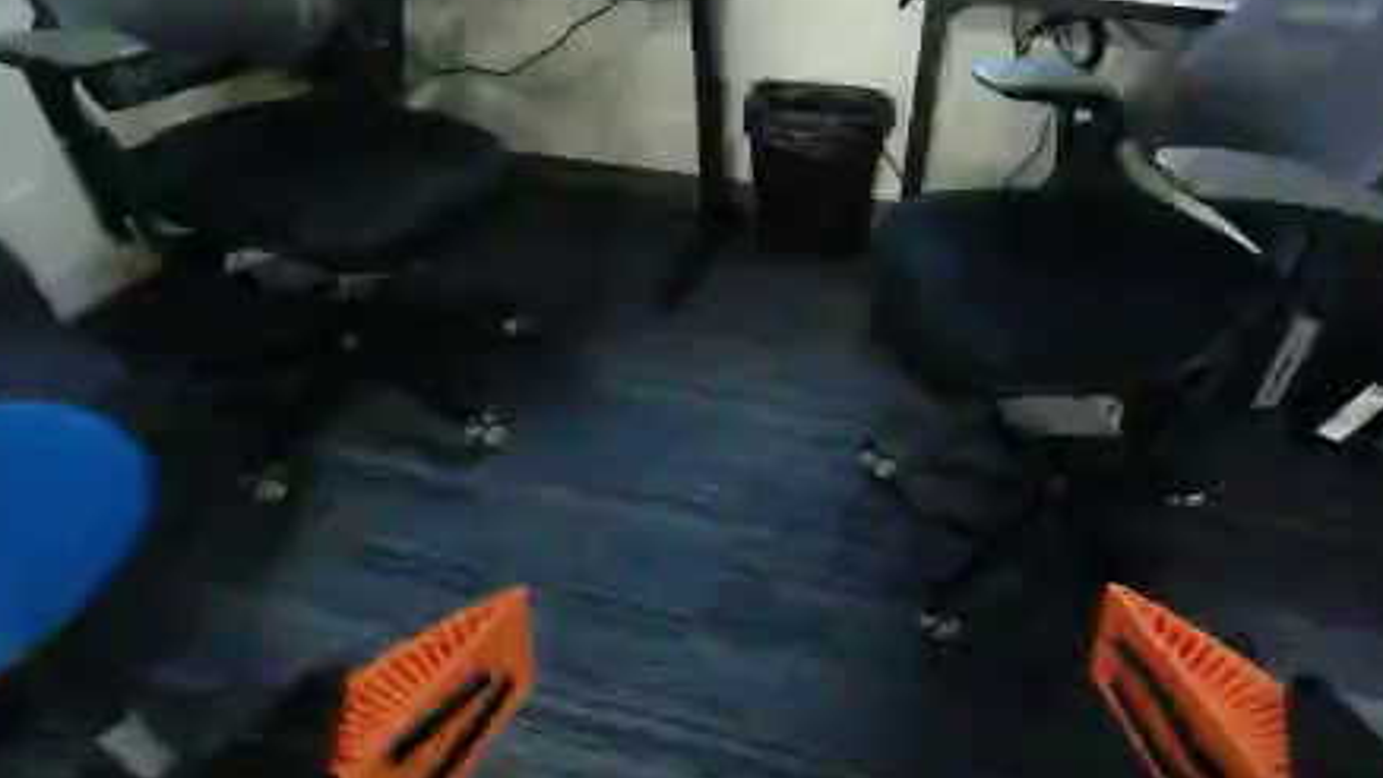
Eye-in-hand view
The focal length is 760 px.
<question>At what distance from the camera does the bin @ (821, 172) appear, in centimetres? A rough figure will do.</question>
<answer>I'd estimate 194 centimetres.</answer>
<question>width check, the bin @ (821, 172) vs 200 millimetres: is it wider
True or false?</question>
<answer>True.</answer>
